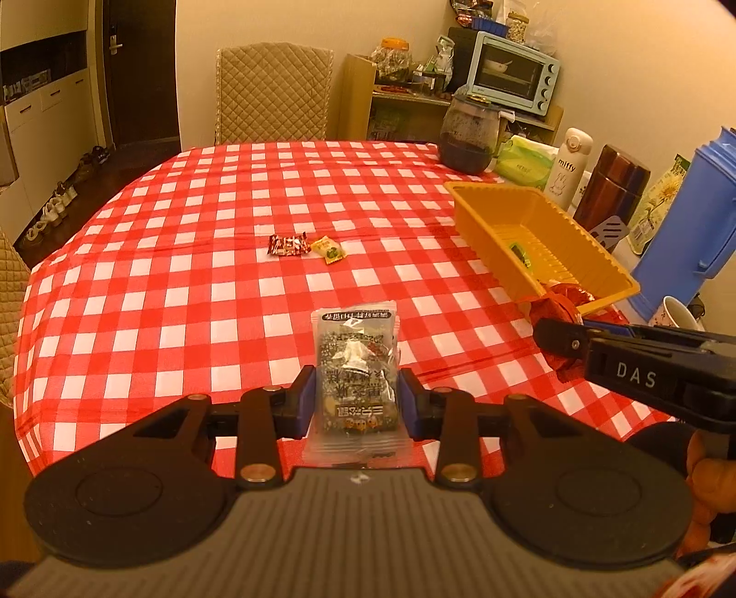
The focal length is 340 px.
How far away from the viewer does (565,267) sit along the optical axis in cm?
48.0

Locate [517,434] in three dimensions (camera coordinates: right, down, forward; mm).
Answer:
(40, 36, 74)

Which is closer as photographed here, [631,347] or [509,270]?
[631,347]

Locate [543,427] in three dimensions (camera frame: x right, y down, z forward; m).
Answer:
(0.051, 0.037, 0.079)

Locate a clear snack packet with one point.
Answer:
(354, 368)

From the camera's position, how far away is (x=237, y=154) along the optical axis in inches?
24.71

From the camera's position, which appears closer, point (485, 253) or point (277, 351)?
point (277, 351)

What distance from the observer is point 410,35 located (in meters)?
1.19

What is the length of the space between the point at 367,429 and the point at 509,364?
9.87 inches

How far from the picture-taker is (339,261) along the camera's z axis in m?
0.42

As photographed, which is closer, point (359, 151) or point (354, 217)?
point (354, 217)

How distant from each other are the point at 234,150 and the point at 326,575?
0.74m

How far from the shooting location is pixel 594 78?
948 mm

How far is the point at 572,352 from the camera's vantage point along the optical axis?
0.16 metres

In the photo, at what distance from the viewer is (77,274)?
1.107ft

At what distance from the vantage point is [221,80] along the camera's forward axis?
0.98m

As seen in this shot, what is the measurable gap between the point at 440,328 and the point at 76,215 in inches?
94.70

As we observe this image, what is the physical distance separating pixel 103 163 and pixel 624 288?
3.26 m
